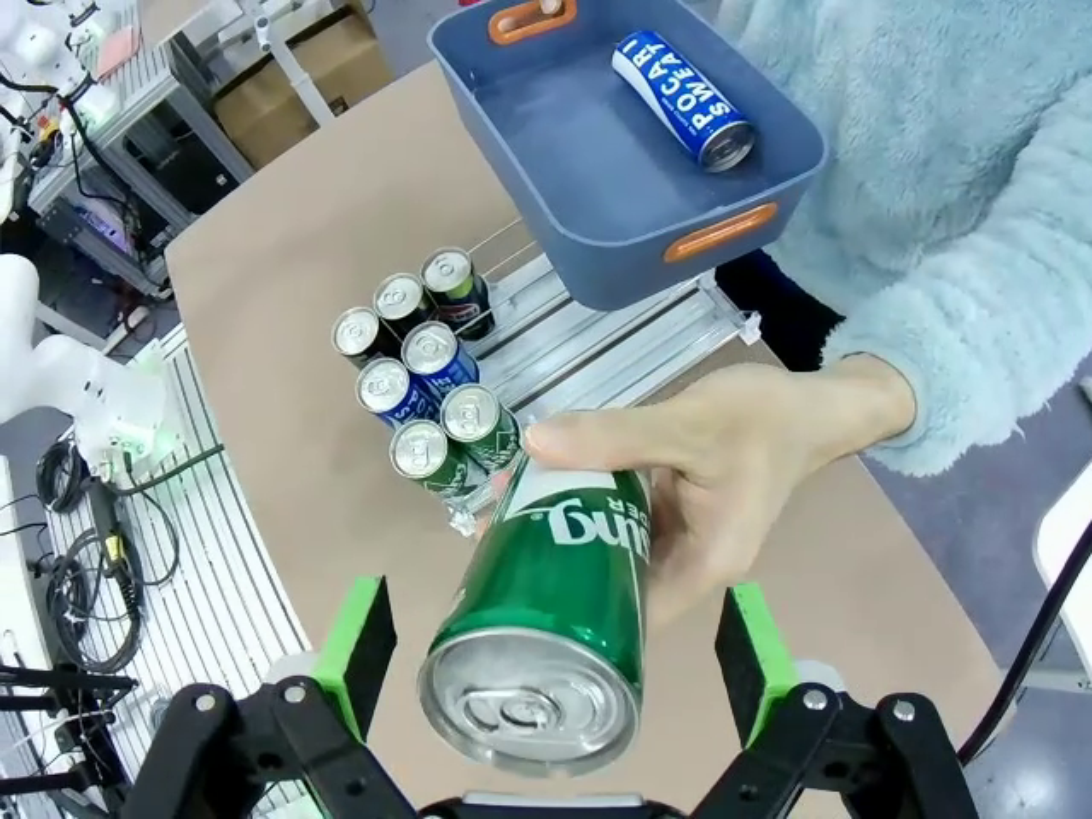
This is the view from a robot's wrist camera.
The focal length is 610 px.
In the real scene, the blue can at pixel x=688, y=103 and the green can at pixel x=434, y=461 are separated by three hundred forty-nine millimetres, point to point.
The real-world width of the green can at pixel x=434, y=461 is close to forty-six millimetres.
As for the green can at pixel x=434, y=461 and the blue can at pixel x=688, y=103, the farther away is the green can.
